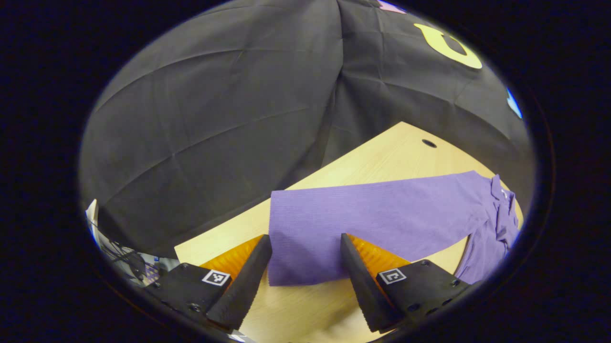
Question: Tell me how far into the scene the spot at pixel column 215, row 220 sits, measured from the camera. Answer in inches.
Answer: 25.5 in.

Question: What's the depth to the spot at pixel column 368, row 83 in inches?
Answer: 25.5 in.

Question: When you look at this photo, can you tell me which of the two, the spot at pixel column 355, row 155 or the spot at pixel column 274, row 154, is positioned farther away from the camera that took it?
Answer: The spot at pixel column 274, row 154.

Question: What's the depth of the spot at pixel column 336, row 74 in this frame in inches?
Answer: 28.9 in.

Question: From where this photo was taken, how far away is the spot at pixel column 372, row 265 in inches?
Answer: 3.2 in.

